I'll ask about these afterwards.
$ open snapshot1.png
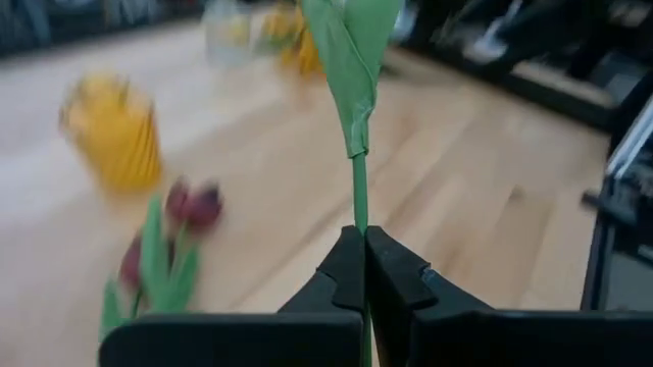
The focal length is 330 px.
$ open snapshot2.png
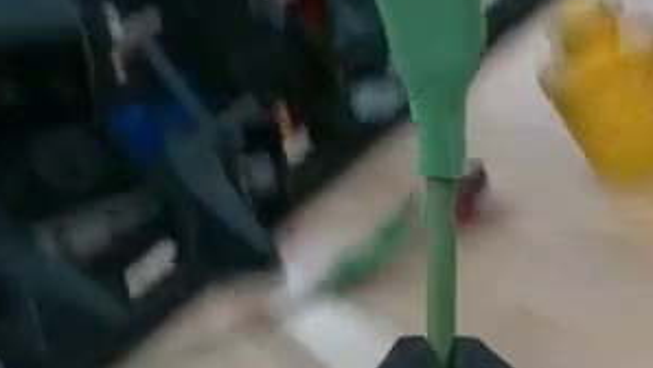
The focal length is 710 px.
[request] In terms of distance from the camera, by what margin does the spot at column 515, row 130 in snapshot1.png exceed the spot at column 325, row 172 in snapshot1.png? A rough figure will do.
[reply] about 122 millimetres
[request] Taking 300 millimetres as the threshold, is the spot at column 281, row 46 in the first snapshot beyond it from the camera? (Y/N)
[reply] Y
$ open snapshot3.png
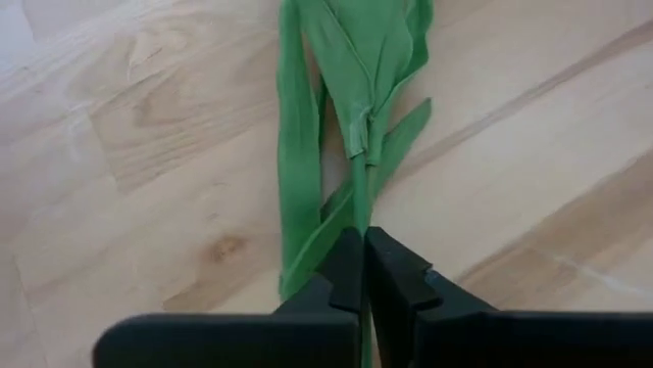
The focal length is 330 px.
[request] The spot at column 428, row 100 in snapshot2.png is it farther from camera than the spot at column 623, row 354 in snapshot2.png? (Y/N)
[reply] N
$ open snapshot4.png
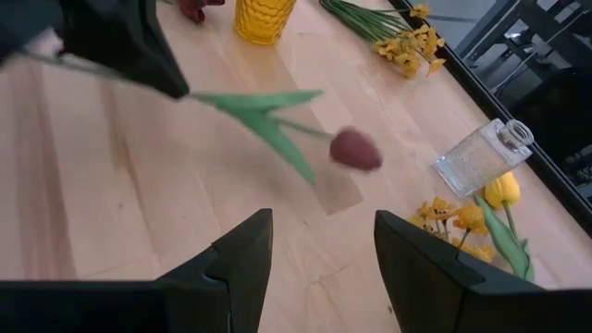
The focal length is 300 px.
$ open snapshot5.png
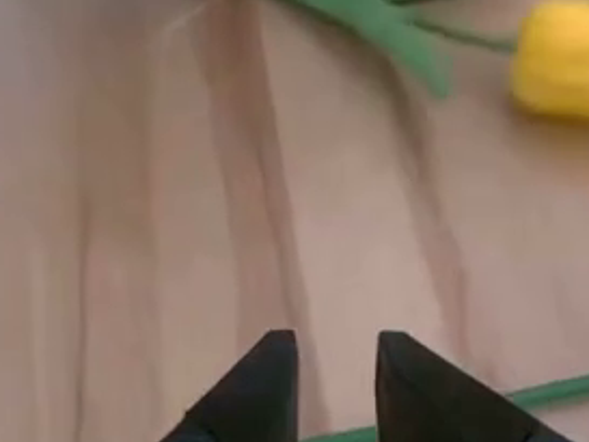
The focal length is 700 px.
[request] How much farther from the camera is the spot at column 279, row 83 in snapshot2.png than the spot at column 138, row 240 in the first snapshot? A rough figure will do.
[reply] 407 millimetres
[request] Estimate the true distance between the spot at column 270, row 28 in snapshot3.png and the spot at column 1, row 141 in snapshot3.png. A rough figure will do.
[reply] about 127 millimetres
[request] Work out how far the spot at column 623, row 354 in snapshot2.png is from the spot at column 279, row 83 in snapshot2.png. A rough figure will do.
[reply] about 422 millimetres
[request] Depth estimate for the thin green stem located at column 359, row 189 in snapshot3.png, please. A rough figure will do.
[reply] about 118 millimetres
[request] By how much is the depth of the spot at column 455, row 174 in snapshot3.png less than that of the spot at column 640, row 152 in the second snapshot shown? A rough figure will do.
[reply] 262 millimetres
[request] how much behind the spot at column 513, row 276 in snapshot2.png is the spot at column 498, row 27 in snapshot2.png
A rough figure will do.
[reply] about 332 millimetres
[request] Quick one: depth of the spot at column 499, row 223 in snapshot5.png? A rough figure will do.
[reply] about 216 millimetres
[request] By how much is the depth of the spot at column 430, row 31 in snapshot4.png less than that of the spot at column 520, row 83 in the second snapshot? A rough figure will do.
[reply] 182 millimetres
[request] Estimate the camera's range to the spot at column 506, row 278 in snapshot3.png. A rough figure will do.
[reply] about 121 millimetres
